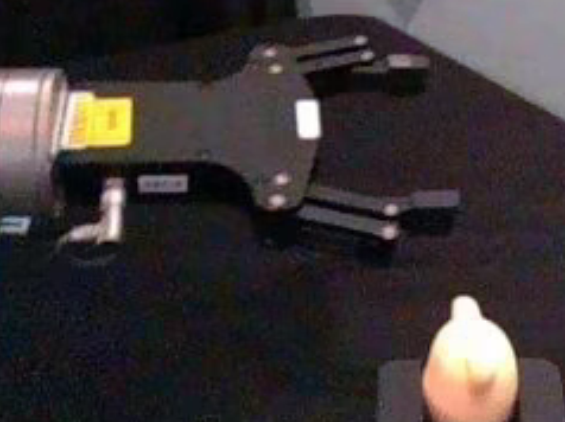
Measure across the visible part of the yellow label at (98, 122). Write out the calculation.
Physical span ~ 2.2 cm
Endpoints: (70, 122), (131, 122)
Span in the image = 131 - 70 = 61 px
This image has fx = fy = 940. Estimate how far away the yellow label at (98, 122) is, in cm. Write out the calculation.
Depth = focal length * physical span / span in the image = 940 * 2.2 / 61 = 33.9 cm
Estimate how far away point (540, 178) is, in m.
0.59
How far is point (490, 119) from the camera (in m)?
0.68
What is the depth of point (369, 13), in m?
0.91
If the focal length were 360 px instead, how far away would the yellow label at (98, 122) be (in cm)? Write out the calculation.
Depth = focal length * physical span / span in the image = 360 * 2.2 / 61 = 13.0 cm
